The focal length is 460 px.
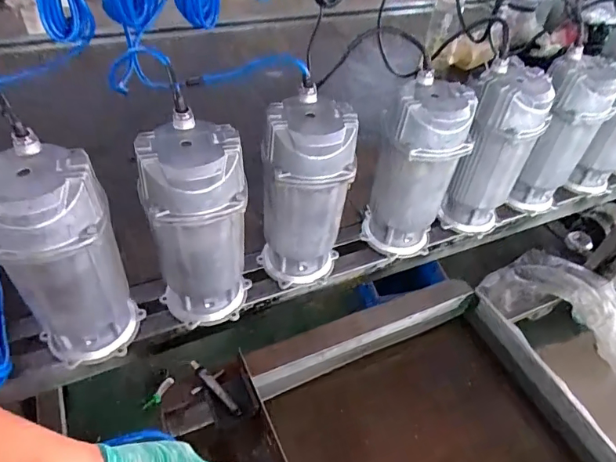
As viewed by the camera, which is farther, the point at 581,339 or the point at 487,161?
the point at 581,339

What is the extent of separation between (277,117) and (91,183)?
0.241 meters

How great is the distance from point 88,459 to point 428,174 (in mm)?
573

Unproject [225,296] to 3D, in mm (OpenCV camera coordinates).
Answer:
(-125, 99, 704)

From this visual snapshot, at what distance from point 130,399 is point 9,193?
1.289ft

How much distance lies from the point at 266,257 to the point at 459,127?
382 millimetres

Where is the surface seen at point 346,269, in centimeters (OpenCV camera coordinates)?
(6.9, 6.9, 82.9)

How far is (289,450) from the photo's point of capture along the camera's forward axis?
2.475 ft

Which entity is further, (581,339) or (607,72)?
(581,339)

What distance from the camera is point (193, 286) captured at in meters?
0.696

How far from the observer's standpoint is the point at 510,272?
5.910ft

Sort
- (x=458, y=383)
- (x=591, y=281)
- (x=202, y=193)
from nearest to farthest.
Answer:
(x=202, y=193) → (x=458, y=383) → (x=591, y=281)

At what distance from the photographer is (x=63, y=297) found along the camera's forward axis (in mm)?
597

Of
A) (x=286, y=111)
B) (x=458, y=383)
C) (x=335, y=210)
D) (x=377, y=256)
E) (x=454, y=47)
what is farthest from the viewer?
(x=454, y=47)

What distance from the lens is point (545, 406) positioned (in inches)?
28.52

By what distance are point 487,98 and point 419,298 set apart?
34.6 cm

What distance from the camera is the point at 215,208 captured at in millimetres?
560

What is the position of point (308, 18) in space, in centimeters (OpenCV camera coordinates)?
(0.1, -74.2, 162.1)

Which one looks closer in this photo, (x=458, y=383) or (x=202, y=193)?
(x=202, y=193)

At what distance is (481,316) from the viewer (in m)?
0.809

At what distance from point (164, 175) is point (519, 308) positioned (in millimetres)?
1543

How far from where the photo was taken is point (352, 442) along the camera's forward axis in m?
0.764

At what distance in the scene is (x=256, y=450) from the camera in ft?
2.048
